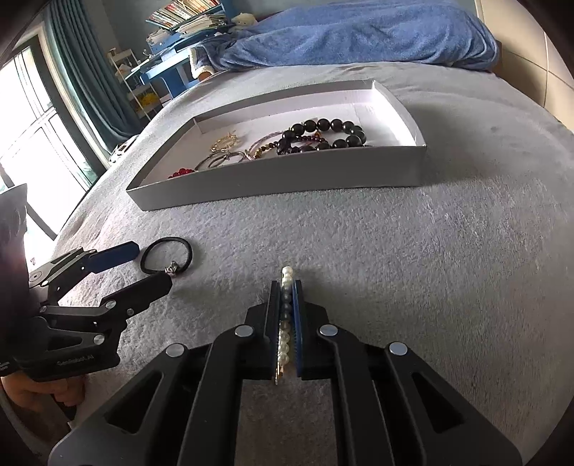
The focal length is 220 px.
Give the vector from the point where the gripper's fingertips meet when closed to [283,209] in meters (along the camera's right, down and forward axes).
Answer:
(-0.002, -0.056, 0.035)

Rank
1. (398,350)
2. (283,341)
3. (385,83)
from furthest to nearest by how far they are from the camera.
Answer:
1. (385,83)
2. (283,341)
3. (398,350)

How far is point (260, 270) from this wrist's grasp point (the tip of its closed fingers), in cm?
2.2

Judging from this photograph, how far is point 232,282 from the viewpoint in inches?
5.29

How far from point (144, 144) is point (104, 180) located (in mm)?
134

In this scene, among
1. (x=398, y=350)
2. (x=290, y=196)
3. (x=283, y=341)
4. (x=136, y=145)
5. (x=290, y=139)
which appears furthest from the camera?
(x=136, y=145)

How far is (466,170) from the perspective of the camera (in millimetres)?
141

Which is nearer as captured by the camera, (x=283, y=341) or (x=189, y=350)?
(x=189, y=350)

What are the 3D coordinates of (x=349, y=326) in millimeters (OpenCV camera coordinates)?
(33, 45, 100)

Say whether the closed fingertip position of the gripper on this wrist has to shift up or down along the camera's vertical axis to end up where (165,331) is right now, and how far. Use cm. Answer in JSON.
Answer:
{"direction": "down", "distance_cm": 2.7}

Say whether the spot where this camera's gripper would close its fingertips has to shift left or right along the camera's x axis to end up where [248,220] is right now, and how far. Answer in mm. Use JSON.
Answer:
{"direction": "left", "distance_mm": 28}

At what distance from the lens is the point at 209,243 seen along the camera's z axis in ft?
0.529

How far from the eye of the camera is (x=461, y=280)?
94 mm

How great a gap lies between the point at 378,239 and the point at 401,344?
74 millimetres

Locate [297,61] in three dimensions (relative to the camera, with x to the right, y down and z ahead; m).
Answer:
(0.052, -0.704, 0.688)

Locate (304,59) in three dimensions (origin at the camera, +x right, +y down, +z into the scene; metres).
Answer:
(0.079, -0.702, 0.675)

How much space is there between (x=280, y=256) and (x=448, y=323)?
0.352 ft

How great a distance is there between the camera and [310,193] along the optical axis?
0.168m

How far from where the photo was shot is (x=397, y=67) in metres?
0.434

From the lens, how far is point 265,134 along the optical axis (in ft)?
0.837

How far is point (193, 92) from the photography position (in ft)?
2.019

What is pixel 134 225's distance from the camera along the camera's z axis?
0.709 feet

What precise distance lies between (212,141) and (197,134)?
0.197 ft

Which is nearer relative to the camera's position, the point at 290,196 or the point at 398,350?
the point at 398,350

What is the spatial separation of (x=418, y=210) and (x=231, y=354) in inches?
5.53

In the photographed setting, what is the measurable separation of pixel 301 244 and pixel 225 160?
157 millimetres

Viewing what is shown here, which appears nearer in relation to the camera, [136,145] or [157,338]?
[157,338]
